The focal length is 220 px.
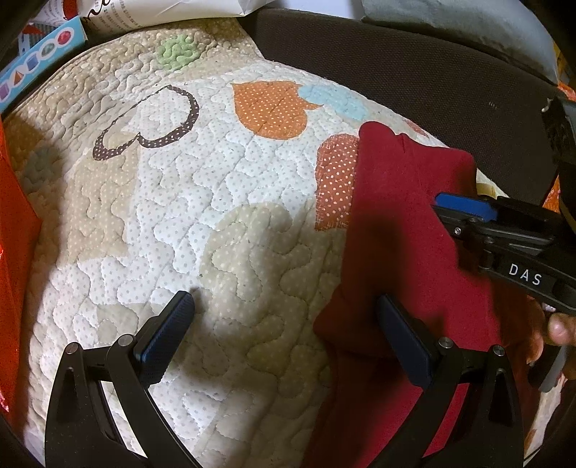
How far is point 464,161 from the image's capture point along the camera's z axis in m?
0.168

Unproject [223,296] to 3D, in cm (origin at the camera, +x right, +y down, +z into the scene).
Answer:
(-3.4, 3.3, 11.8)

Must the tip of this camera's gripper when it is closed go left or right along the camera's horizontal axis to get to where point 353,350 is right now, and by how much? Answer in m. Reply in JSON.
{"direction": "right", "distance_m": 0.037}

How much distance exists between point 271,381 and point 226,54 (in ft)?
1.307

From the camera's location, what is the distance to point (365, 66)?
236 mm

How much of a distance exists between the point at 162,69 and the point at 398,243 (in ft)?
1.138

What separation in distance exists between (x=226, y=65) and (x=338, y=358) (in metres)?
0.341

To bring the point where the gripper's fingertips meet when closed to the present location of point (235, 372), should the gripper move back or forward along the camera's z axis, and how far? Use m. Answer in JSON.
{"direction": "back", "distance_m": 0.029}

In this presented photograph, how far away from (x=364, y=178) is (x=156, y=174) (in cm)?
14.6

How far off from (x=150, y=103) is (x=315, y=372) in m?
0.278

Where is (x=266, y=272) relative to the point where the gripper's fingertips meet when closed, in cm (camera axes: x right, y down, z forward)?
(-1.0, -1.4, -0.2)

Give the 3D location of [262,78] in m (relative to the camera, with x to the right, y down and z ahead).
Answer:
(-0.026, -0.188, 0.216)

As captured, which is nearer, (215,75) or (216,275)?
(216,275)

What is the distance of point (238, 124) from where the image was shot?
0.173 m

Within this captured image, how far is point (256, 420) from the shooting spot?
3.61 inches

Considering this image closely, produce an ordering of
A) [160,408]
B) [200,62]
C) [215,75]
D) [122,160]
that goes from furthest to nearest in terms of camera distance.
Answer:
[200,62] > [215,75] > [122,160] > [160,408]

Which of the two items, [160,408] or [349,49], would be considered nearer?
[160,408]

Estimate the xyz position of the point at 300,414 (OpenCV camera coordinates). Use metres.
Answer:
(0.009, 0.101, 0.098)

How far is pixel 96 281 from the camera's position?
0.102 meters

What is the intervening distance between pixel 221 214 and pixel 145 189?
2.45 inches

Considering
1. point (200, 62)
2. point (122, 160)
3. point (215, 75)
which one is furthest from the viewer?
point (200, 62)

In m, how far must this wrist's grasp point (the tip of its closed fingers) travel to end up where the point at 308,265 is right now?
0.023

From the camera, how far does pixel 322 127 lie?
0.186 metres

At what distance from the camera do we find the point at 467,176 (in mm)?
164

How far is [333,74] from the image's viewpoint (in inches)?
10.44

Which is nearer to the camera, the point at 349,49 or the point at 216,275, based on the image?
the point at 216,275

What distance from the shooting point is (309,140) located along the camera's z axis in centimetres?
17.6
